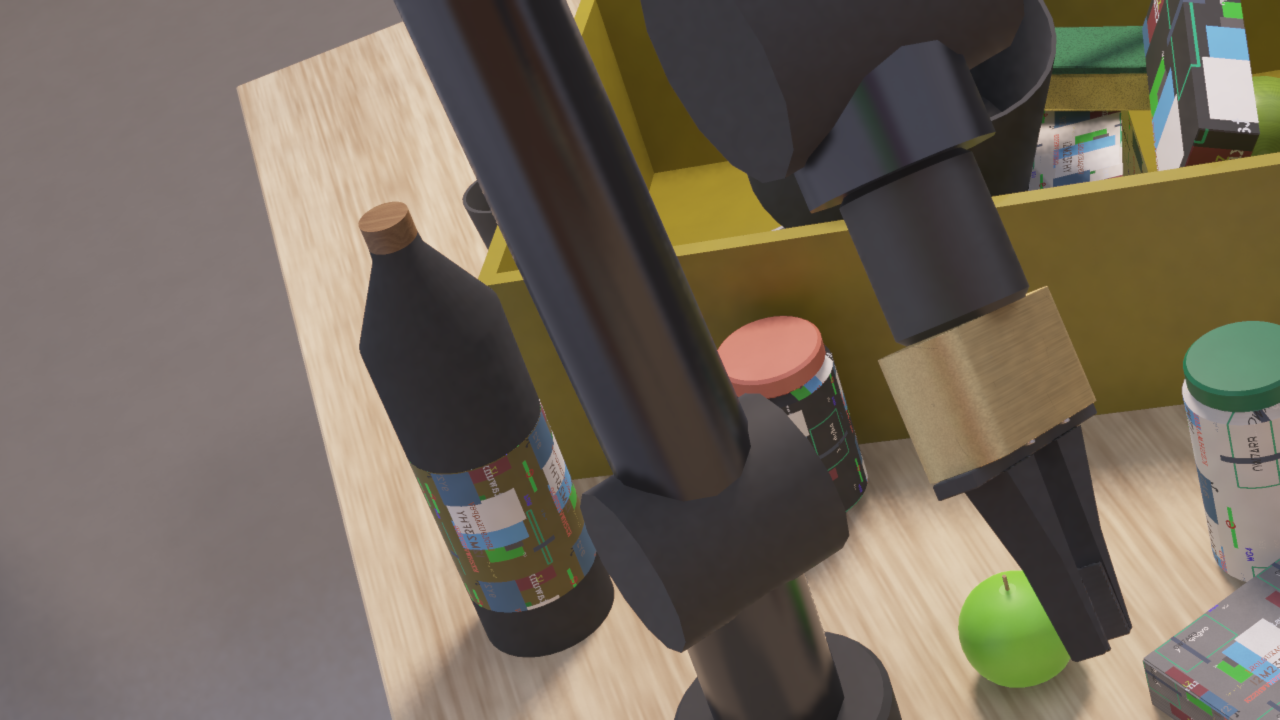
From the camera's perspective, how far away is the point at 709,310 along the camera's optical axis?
1.421m

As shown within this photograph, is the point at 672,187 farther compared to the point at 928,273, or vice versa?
the point at 672,187

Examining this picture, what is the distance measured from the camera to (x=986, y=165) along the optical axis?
1.392 m

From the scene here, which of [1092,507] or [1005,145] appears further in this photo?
[1005,145]

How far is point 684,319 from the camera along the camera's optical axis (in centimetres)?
109.9

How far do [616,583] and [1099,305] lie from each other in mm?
380

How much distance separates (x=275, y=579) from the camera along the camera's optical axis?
8.454ft

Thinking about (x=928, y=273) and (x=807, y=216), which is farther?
(x=807, y=216)

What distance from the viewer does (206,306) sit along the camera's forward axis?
3143mm

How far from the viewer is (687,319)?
110.1 cm

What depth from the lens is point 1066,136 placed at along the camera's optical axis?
1517 mm

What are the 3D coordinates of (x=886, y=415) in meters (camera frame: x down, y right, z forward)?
(0.037, 0.163, 1.451)

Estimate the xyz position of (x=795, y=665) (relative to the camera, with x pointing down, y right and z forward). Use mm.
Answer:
(165, 84, 1187)

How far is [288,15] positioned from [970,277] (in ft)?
10.635

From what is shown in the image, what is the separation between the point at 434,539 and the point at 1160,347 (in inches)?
19.95

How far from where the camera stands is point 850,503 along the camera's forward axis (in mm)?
1409

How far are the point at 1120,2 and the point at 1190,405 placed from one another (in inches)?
21.63
